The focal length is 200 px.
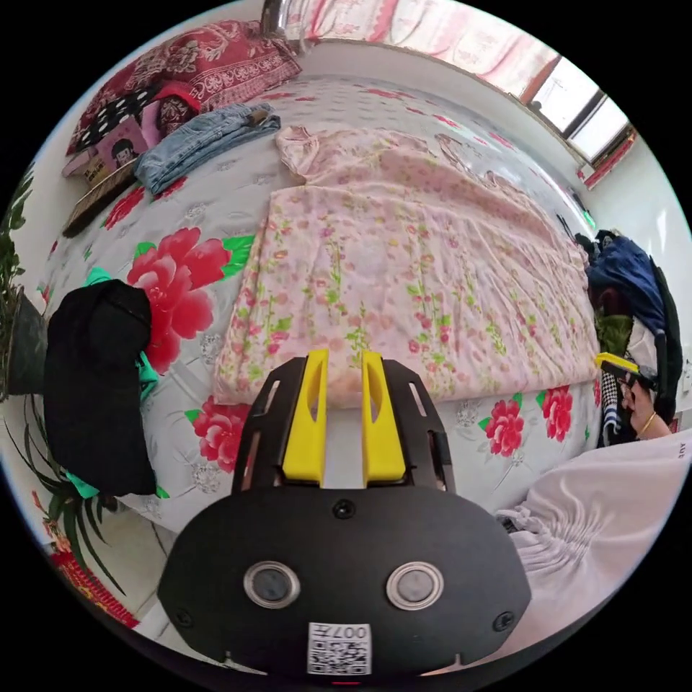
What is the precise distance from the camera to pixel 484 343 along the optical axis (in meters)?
0.226

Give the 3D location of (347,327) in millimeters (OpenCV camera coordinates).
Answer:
(-1, -24, 203)

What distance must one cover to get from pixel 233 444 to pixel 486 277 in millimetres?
391

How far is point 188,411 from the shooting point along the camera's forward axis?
0.171 m

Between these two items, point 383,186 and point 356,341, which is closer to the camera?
point 356,341

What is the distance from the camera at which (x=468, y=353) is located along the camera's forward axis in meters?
0.216

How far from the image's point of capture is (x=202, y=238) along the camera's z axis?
0.686ft

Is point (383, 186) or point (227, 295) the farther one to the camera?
point (383, 186)

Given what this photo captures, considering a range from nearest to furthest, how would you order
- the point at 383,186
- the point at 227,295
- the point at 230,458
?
1. the point at 230,458
2. the point at 227,295
3. the point at 383,186

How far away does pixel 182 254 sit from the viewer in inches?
7.91

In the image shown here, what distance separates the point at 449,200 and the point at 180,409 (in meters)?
0.523

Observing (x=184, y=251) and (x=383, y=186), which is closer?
(x=184, y=251)

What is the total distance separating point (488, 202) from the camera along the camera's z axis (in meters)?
0.297

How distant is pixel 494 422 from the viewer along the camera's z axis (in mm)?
211

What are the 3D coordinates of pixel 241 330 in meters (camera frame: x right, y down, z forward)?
(-0.111, -0.022, 0.194)

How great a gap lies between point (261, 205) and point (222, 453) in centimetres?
32.0

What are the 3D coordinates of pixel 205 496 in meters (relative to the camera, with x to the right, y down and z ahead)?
(-0.152, 0.155, 0.150)

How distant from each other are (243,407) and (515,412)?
1.124 ft

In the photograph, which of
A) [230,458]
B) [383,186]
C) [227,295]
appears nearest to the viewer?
[230,458]

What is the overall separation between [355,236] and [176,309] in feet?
0.779

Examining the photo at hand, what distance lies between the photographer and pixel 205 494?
0.493 ft

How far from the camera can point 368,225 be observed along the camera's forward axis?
9.42 inches

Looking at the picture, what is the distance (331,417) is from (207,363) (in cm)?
14.2
